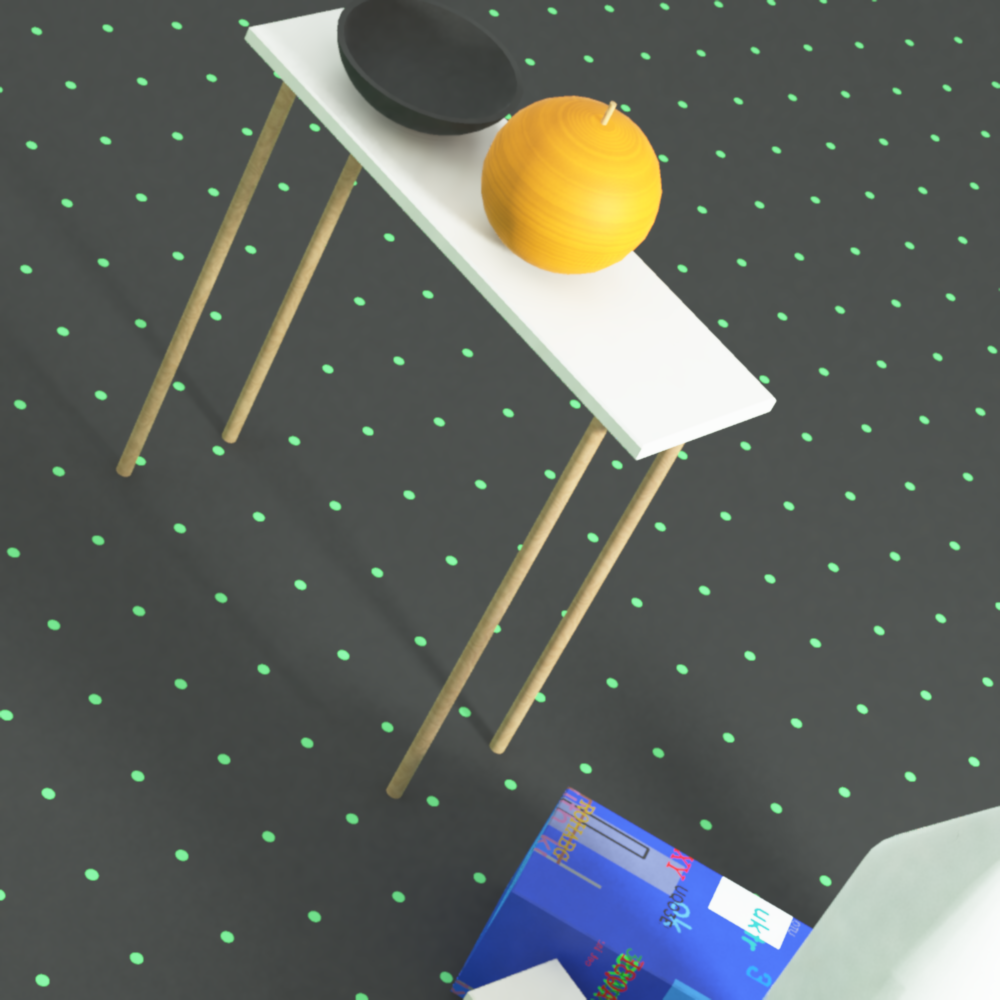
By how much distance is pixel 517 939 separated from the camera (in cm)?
135.0

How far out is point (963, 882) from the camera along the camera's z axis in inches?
44.93

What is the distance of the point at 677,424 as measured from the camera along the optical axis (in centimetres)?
129.5

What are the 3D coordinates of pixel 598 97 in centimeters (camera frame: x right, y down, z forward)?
(5.7, -23.2, 189.9)

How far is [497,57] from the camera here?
139.2cm

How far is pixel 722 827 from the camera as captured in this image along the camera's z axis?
1513 millimetres

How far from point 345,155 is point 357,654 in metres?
0.37

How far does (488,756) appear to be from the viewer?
1487 millimetres

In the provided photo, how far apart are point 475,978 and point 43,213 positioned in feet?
1.59

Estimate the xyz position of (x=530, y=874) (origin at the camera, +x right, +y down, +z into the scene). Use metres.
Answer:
(0.012, 0.153, 1.346)

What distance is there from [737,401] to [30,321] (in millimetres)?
412

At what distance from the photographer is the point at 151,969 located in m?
1.33

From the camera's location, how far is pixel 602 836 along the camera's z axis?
1.38 meters

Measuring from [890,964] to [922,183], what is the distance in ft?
2.94

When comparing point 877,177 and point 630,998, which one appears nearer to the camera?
point 630,998

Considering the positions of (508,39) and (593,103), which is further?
(508,39)

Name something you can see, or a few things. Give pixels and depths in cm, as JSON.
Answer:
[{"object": "bowl", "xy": [427, 65], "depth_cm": 139.6}]

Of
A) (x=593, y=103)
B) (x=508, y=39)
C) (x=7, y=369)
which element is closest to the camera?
(x=593, y=103)
